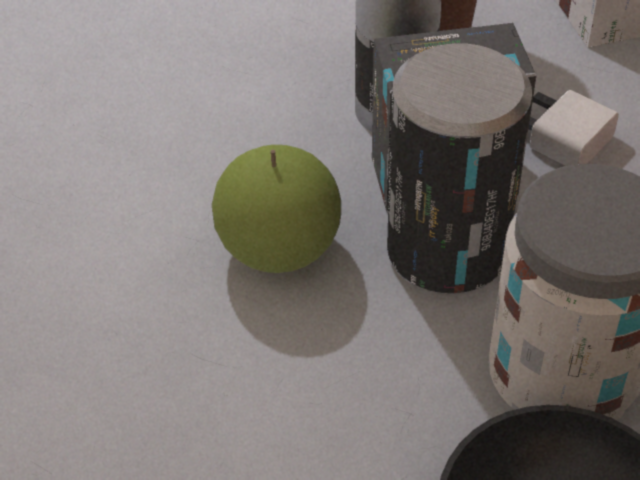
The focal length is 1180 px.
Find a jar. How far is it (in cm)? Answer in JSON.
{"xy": [571, 293], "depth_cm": 49.7}
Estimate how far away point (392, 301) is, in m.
0.627
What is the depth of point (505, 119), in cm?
54.3
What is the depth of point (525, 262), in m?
0.513
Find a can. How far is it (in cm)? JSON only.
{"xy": [455, 165], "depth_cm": 55.4}
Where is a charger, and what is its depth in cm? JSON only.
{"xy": [571, 128], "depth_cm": 68.4}
